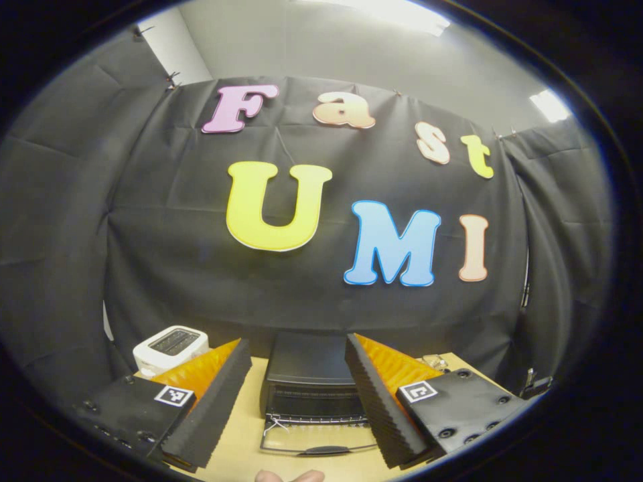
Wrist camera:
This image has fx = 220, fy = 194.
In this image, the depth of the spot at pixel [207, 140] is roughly 0.67m.
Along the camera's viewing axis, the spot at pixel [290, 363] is 0.39m out.
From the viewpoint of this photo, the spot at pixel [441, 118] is 0.79m away.
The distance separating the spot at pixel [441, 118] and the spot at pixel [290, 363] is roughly 1.27m.
